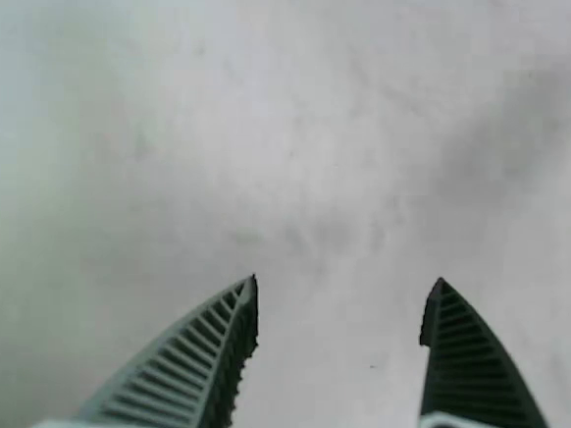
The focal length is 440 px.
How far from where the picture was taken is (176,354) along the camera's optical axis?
96 millimetres

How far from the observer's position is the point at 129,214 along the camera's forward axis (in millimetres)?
168

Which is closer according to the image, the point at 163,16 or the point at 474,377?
the point at 474,377

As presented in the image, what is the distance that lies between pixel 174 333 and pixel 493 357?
0.230 feet

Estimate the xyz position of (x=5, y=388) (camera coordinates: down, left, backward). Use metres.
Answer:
(0.065, 0.105, -0.166)

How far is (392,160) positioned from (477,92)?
0.037 m

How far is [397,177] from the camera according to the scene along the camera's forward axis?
16.0 cm

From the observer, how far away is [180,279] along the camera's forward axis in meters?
0.165

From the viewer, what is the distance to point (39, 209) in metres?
0.170

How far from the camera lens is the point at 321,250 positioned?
0.162 metres

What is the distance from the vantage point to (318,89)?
16.5 cm

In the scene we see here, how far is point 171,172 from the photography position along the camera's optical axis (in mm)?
169

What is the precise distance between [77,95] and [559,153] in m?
0.178

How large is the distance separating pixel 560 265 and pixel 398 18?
0.340 ft

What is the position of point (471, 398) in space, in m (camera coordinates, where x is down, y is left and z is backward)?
(0.036, -0.036, -0.086)

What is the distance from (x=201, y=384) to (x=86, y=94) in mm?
131

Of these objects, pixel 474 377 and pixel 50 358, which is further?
pixel 50 358

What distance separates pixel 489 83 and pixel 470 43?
0.053ft

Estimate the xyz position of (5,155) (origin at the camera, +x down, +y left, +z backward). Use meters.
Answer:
(-0.023, 0.109, -0.173)

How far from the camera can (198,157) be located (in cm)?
16.8
